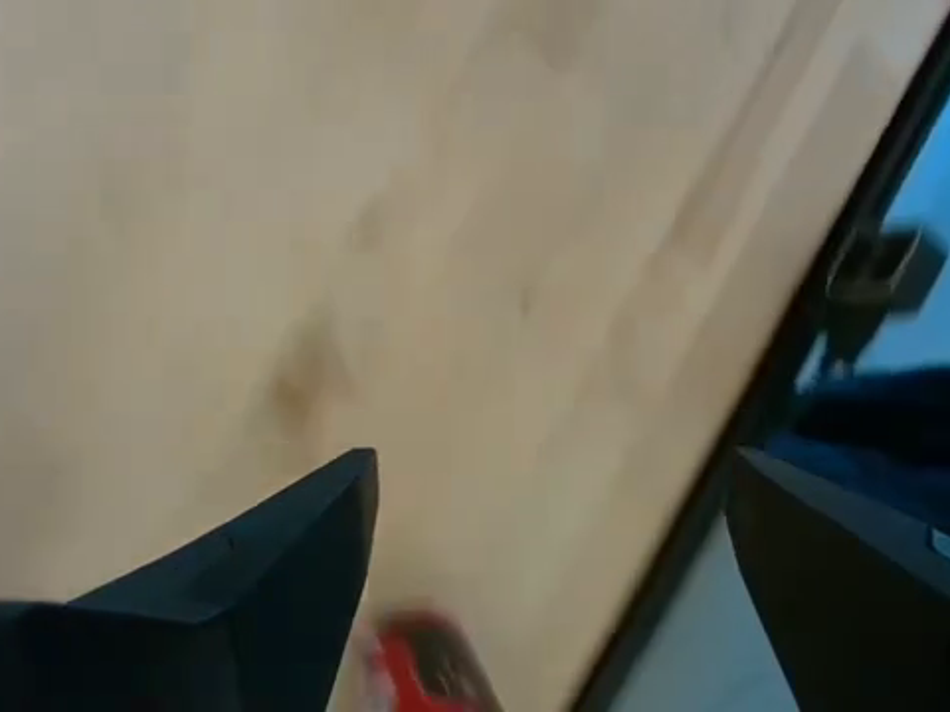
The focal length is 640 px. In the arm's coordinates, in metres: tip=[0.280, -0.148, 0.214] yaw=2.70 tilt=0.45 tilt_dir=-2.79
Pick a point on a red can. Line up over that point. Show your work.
Red can: pixel (422, 669)
Where the gripper would land: (363, 388)
Gap right in the image ≈ 0.016 m
Gap up in the image ≈ -0.118 m
Image right, in the arm's axes = (cos(yaw), sin(yaw)) = (cos(2.70), sin(2.70)) = (-0.904, 0.427)
Image up, in the arm's axes = (-sin(yaw), cos(yaw)) = (-0.427, -0.904)
Move = gap right × image right + gap up × image up = 0.016 × (-0.904, 0.427) + (-0.118) × (-0.427, -0.904) = (0.036, 0.114) m
New position = tip + move = (0.280, -0.148) + (0.036, 0.114) = (0.316, -0.034) m
Length of the move = √(0.036² + 0.114²) = 0.120 m
Lined up before moving (within 0.02 m)? 0.120 ≥ 0.02, so no
